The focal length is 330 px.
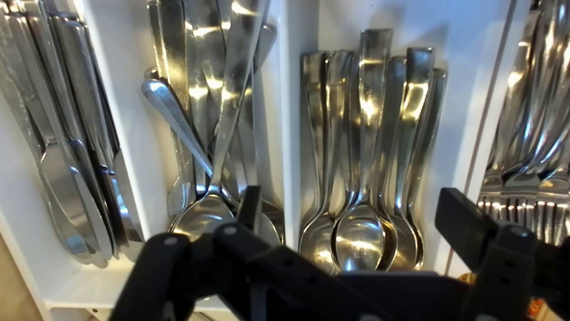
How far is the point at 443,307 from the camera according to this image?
0.083 metres

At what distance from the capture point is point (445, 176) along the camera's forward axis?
233 millimetres

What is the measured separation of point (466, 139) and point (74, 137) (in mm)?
293

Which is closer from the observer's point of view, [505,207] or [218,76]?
[218,76]

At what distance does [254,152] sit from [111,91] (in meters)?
0.106

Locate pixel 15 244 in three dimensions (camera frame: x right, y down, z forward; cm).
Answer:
(-22.9, 7.0, 27.6)

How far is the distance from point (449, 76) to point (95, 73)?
25.0cm

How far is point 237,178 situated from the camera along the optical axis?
0.263 meters

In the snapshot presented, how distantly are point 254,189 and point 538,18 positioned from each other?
0.205 metres

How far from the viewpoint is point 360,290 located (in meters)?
0.089

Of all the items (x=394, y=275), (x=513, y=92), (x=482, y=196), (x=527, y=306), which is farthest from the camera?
(x=482, y=196)

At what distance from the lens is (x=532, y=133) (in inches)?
9.15

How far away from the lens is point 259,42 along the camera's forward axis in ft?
0.760

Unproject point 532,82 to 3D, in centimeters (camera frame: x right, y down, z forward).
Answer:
(16.2, -5.3, 21.6)

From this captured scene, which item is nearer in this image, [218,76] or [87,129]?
[218,76]

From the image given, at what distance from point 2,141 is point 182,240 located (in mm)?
245

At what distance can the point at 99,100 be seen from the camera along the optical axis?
24.6 cm

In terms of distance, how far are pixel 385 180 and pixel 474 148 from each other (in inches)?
2.66

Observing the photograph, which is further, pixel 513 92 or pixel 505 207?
pixel 505 207

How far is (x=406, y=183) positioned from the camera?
25.9 centimetres

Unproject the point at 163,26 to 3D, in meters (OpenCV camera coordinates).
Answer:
(-0.085, -0.093, 0.225)

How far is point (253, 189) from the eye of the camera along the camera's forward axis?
0.148m

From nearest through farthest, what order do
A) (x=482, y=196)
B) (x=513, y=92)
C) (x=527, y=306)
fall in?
(x=527, y=306) < (x=513, y=92) < (x=482, y=196)
